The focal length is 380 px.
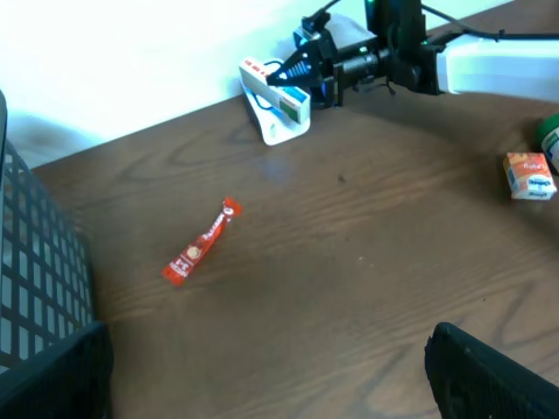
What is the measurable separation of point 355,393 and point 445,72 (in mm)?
393

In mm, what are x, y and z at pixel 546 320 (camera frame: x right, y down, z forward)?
(334, 139, 481)

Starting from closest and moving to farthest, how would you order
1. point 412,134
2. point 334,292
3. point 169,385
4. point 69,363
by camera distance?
point 69,363 < point 169,385 < point 334,292 < point 412,134

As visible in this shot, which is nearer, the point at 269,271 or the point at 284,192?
the point at 269,271

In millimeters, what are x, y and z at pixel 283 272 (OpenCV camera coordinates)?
(5, 89, 535)

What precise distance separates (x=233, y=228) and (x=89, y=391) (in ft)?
1.620

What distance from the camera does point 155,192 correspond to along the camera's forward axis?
2.047 feet

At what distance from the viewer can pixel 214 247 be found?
0.563m

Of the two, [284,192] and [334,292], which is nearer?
[334,292]

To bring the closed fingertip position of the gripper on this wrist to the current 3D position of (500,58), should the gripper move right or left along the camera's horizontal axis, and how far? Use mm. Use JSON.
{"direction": "right", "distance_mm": 231}

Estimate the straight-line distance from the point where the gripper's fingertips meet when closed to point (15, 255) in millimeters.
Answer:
294

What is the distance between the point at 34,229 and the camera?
0.362 metres

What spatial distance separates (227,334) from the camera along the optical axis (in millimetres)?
493

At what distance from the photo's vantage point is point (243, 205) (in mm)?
600

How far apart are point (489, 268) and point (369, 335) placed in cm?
19.3

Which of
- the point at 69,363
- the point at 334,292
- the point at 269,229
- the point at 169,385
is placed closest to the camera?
the point at 69,363

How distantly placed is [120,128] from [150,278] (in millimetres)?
311

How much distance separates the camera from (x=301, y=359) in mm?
472

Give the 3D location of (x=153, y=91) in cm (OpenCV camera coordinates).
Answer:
(-22.3, -20.8, 65.8)

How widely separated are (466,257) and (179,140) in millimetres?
505

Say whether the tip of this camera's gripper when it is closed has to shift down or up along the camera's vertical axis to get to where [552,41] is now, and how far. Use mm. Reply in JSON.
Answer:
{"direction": "up", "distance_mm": 194}

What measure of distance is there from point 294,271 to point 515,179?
352mm

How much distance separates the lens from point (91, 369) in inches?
3.42

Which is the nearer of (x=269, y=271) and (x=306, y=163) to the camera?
(x=269, y=271)

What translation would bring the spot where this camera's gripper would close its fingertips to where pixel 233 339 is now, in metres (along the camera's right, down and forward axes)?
(-0.056, 0.135, 0.394)

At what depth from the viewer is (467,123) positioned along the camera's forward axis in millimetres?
665

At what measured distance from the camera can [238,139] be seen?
67.8 centimetres
